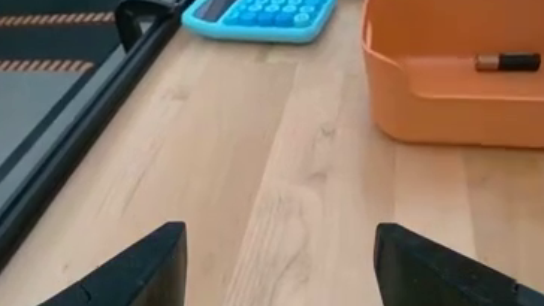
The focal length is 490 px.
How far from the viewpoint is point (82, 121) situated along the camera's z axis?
1.377 ft

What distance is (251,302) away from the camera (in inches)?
11.04

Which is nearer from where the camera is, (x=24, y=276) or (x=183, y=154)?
(x=24, y=276)

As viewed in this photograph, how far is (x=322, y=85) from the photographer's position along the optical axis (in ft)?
1.453

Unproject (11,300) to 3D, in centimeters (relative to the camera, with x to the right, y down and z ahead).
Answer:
(-16.7, 9.4, 29.8)

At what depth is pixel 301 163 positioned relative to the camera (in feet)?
1.206

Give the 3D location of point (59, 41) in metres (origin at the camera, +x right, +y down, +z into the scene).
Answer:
(-1.148, -0.603, 2.547)

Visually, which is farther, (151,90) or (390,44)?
(151,90)

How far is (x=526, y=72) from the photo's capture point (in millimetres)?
416

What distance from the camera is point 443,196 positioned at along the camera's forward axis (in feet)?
1.073

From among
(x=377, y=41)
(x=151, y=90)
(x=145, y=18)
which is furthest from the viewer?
(x=145, y=18)

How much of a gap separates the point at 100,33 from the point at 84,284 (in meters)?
2.711

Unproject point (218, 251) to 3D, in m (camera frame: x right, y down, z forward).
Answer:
(-0.035, 0.064, 0.311)

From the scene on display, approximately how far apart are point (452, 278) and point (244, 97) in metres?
0.378

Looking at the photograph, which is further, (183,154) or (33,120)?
(33,120)

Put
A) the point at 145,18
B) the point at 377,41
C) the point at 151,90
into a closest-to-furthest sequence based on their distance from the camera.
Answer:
the point at 377,41
the point at 151,90
the point at 145,18

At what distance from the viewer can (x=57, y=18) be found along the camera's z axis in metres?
2.782

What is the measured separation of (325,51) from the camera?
1.604 ft

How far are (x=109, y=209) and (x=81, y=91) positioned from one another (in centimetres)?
192.6

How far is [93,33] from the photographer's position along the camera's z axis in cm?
255.7

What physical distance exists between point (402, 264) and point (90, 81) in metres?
2.271

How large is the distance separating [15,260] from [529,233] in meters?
0.334

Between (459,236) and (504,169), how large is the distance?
0.071m
